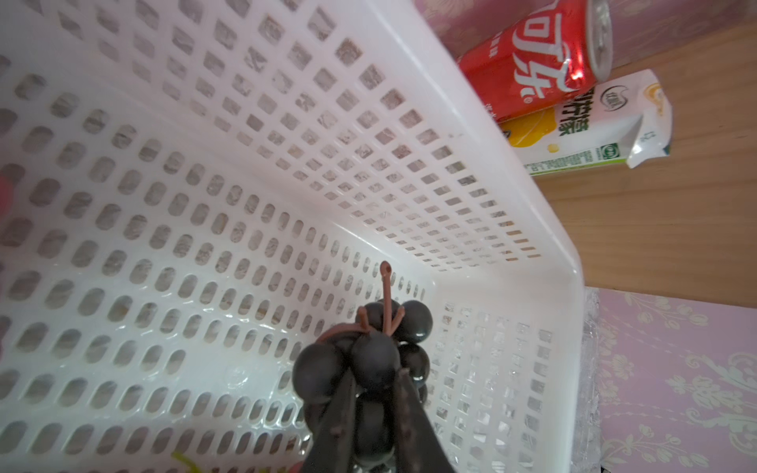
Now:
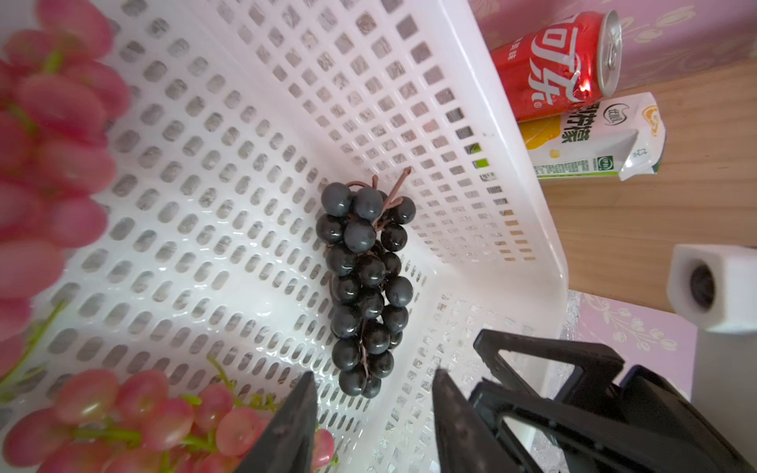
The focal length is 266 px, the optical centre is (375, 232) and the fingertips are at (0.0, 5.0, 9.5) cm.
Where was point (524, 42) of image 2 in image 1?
[504, 36]
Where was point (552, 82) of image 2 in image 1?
[541, 74]
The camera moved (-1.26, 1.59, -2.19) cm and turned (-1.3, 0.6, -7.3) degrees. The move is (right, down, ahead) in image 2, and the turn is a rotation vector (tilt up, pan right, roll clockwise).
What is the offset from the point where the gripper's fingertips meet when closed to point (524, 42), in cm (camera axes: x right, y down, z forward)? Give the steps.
Same point in image 1: (504, 36)
Lens distortion: small
Corrected for the turn = (504, 36) rotated by (1.3, -0.6, 7.3) degrees = (527, 46)
Shift in y = 46 - 42 = 4 px, too small to triangulate
Estimated depth ~ 21.4 cm
Right of the camera ~ 12.0 cm
Down from the camera ~ -14.4 cm
From the fingertips = (right, down, depth) - fingertips = (12.0, -14.4, 21.4) - (0.0, 5.0, 9.5) = (12.0, -19.4, 11.9) cm
If I closed now, would that point be between the fingertips? no
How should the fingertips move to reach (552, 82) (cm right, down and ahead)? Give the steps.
Same point in image 1: (541, 74)
Lens distortion: small
Corrected for the turn = (541, 74) rotated by (1.3, -0.6, 7.3) degrees = (558, 89)
Shift in y = 89 - 82 = 7 px, too small to triangulate
Estimated depth ~ 20.1 cm
Right of the camera ~ 13.4 cm
Down from the camera ~ -10.7 cm
From the fingertips = (right, down, depth) - fingertips = (13.4, -10.7, 20.1) - (0.0, 5.0, 9.5) = (13.4, -15.7, 10.6) cm
If I closed now, would that point be between the fingertips? no
